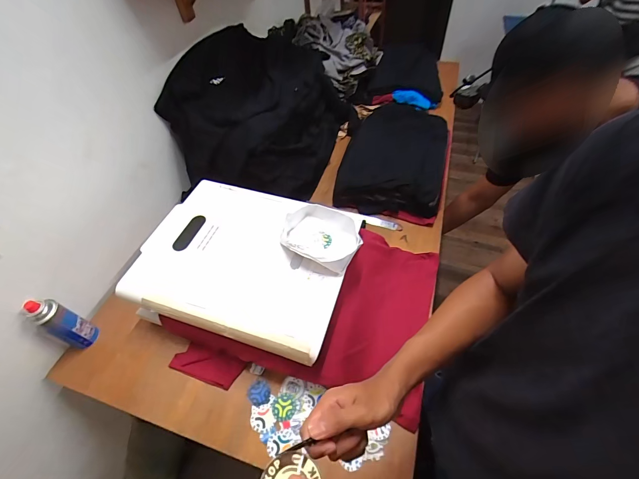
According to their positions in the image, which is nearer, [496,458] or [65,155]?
[496,458]

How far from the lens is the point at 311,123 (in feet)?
3.900

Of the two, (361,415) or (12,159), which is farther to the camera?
(12,159)

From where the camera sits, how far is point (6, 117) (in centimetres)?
74.8

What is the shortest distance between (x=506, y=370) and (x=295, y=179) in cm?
87.7

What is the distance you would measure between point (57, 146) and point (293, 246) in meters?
0.703

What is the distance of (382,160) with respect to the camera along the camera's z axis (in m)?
1.267

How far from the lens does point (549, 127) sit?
0.800 meters

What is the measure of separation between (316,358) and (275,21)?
2209 mm

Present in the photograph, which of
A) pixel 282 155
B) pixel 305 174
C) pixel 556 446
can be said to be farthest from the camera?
pixel 305 174

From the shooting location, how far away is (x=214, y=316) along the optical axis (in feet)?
2.224

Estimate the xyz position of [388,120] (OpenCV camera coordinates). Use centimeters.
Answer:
(30.0, -51.6, 135.4)

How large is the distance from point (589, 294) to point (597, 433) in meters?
0.102

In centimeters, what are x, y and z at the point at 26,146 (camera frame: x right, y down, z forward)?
(-74.9, -23.7, 79.6)

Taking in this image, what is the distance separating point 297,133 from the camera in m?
1.164

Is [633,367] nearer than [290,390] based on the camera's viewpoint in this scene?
Yes

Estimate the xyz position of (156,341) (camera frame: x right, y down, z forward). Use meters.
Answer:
(-0.435, 0.273, 0.833)

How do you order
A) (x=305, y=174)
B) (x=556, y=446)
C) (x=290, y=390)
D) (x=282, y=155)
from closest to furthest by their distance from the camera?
1. (x=556, y=446)
2. (x=290, y=390)
3. (x=282, y=155)
4. (x=305, y=174)

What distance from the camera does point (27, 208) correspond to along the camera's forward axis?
32.11 inches

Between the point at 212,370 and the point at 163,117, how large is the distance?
2.485 feet

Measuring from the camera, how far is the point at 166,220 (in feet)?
2.813

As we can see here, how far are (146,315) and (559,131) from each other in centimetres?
116.2

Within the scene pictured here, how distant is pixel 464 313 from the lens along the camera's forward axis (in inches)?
17.19
